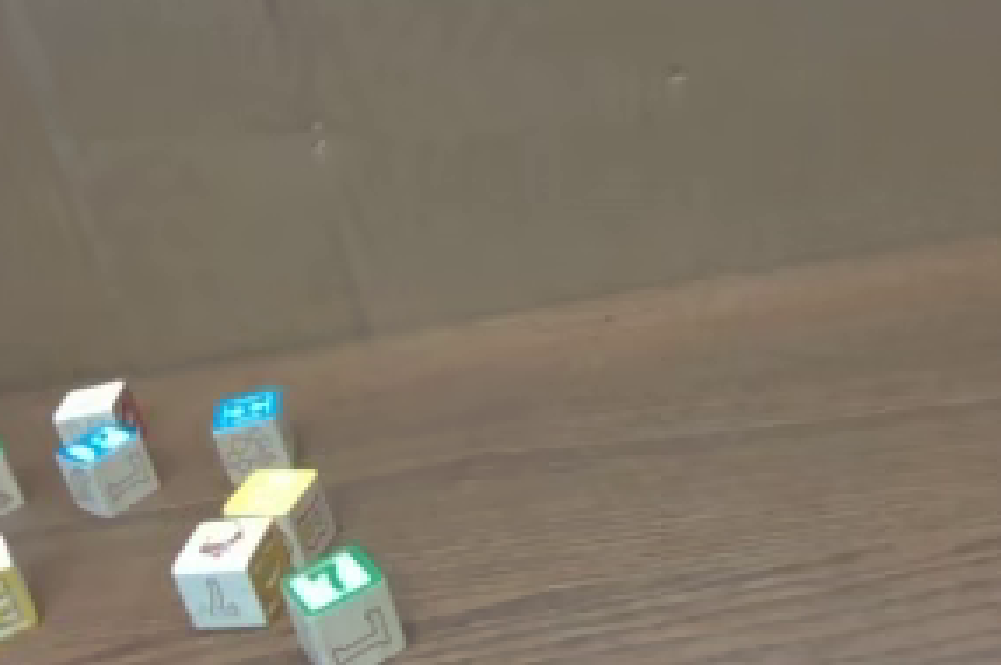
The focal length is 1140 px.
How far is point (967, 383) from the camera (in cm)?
48.0
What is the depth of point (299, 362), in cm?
64.2
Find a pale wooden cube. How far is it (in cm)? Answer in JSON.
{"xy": [334, 593], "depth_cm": 38.3}
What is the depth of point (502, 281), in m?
0.637
